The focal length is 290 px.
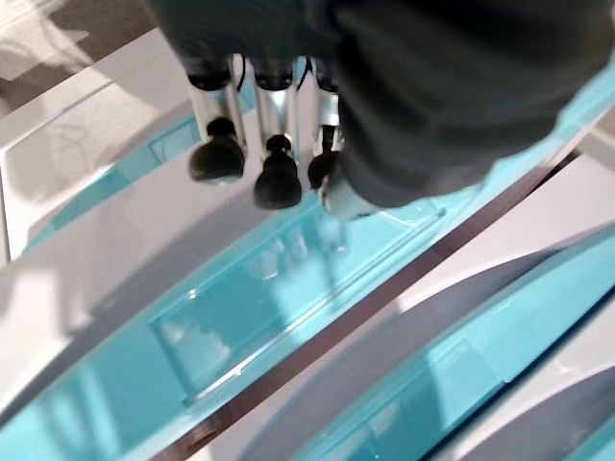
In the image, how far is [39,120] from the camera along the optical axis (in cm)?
32.9

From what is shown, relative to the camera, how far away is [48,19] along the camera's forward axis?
45.4 centimetres

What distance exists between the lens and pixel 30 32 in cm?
45.1

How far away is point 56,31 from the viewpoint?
465mm

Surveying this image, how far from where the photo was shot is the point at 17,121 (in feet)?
1.116
